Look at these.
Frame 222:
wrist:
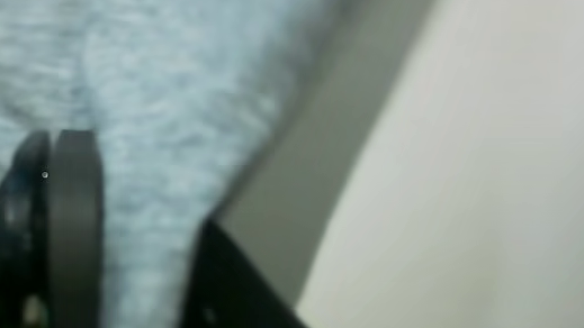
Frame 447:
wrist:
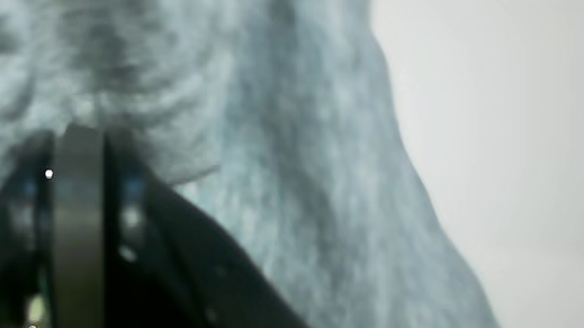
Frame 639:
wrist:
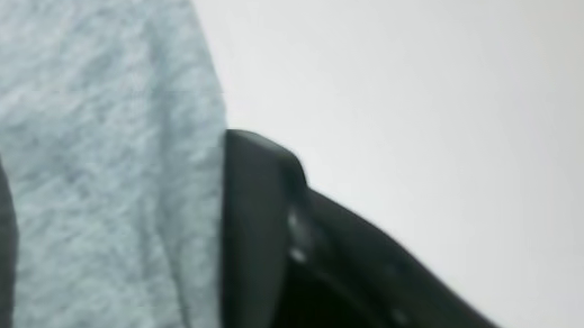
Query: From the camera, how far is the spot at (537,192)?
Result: I'd say 13.3cm.
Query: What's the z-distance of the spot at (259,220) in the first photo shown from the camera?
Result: About 12.3cm.
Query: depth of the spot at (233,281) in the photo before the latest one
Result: The spot at (233,281) in the photo before the latest one sits about 8.1cm away.
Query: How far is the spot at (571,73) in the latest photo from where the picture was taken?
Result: I'd estimate 13.8cm.
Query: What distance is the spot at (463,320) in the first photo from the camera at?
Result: Roughly 12.5cm.
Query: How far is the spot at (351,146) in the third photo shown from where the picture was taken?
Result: I'd estimate 13.0cm.
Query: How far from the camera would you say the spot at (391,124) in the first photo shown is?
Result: The spot at (391,124) in the first photo shown sits about 13.3cm away.
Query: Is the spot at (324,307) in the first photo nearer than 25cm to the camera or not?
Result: yes
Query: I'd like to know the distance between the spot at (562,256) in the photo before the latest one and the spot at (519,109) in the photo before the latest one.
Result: Just about 3.3cm.
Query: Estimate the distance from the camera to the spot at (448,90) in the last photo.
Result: About 13.4cm from the camera.
